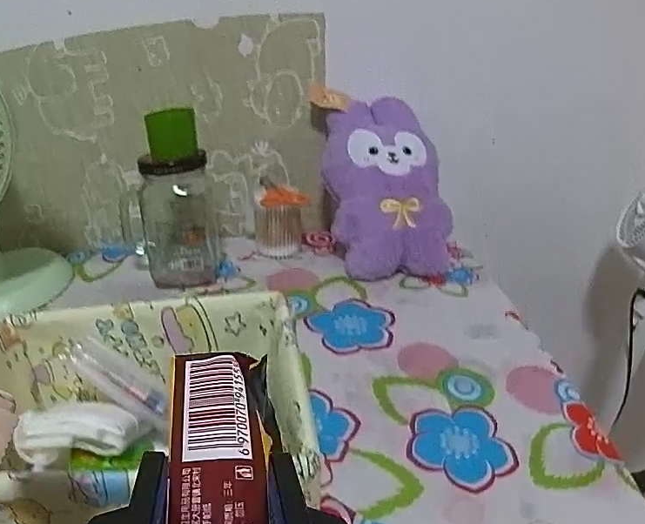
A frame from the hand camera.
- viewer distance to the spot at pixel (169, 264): 539 millimetres
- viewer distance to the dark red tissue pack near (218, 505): 92 millimetres
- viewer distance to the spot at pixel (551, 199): 741 millimetres
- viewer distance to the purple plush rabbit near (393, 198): 566 millimetres
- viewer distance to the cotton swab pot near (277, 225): 611 millimetres
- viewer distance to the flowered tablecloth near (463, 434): 361 millimetres
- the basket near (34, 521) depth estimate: 198 millimetres
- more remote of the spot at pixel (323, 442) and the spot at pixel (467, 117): The spot at pixel (467, 117)
